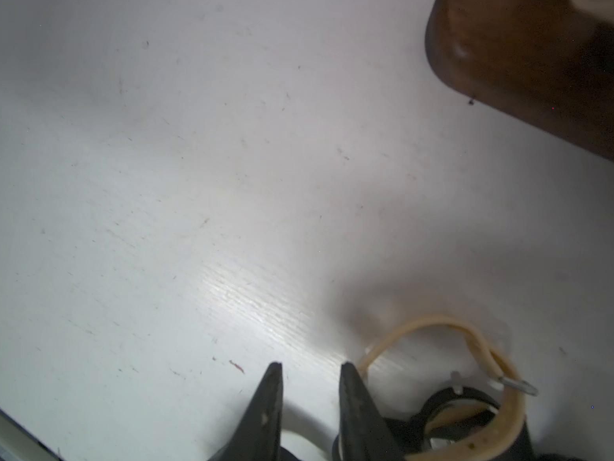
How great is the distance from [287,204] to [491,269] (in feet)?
0.33

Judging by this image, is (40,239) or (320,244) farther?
(40,239)

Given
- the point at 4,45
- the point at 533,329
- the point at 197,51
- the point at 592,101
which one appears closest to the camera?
the point at 592,101

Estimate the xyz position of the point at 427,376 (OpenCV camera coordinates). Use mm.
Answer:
(58, 66, 128)

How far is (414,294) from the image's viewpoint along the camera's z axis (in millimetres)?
127

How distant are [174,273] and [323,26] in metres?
0.14

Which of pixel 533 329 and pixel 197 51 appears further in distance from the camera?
pixel 197 51

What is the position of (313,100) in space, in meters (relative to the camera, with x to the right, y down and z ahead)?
(0.003, -0.060, 0.131)

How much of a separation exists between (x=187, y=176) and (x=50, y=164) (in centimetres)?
9.5

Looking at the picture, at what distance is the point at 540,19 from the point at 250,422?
161 mm

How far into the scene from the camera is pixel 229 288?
144 mm

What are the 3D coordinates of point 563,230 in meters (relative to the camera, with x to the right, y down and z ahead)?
(0.111, 0.000, 0.115)

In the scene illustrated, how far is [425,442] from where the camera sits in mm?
122

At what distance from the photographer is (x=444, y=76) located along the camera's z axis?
0.12 m

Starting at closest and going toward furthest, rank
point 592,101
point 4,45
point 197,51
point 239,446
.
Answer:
point 239,446, point 592,101, point 197,51, point 4,45

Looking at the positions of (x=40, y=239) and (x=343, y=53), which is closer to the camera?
(x=343, y=53)

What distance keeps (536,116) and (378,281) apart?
92 mm

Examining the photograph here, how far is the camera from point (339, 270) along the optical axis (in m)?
0.13

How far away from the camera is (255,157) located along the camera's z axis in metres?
0.14

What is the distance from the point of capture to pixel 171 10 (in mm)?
143

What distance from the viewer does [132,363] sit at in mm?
158

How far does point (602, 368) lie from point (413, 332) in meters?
0.08

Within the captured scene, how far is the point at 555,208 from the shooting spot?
0.12m
